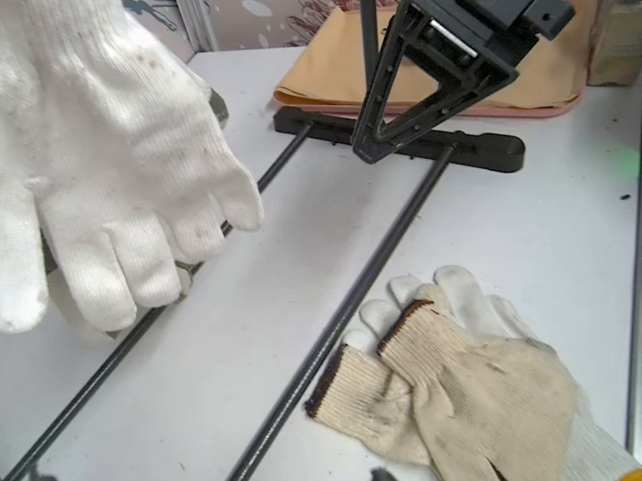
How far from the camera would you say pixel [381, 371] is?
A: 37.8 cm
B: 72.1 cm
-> A
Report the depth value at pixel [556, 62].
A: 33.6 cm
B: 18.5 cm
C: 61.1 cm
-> C
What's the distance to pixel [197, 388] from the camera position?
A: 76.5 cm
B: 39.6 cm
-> B
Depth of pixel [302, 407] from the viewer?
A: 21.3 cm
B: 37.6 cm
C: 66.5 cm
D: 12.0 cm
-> B
